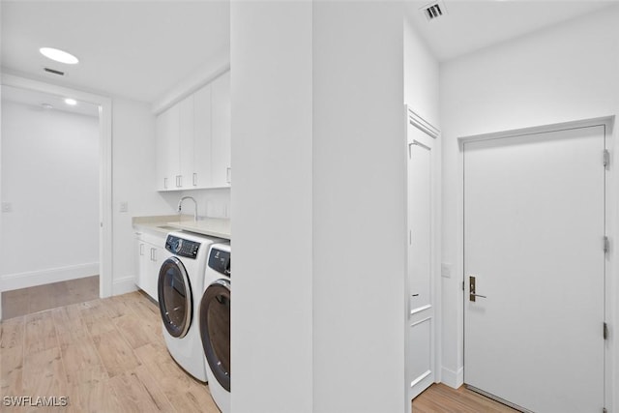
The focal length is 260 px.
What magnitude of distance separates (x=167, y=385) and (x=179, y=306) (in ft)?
1.62

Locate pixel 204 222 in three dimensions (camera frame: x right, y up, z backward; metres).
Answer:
(-1.11, -0.17, -2.75)

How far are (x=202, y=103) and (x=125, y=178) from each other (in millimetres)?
1567

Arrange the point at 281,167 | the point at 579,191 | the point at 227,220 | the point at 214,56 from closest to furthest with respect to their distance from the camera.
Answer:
1. the point at 281,167
2. the point at 579,191
3. the point at 214,56
4. the point at 227,220

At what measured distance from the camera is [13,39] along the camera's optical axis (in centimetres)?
212

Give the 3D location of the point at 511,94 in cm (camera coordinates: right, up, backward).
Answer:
(140, 78, -181)

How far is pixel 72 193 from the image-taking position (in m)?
3.87

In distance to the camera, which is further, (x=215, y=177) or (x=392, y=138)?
(x=215, y=177)

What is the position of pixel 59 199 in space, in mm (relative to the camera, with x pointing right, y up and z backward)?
(-3608, 98, -3766)

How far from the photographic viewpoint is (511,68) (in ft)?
5.94

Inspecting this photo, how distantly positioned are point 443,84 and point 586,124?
93 centimetres

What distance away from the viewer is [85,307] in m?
2.94

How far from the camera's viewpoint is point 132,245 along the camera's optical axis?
3.44m

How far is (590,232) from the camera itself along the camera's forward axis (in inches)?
63.1

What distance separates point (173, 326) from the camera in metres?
1.92

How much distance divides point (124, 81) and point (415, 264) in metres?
3.52

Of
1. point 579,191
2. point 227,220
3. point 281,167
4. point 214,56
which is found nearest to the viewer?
point 281,167

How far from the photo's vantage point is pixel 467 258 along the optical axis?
2.07 m

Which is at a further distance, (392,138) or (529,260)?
(529,260)

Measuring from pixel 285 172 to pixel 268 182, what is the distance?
0.05 meters

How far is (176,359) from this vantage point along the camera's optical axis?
194 cm

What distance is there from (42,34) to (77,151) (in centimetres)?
234

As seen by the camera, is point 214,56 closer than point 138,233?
Yes
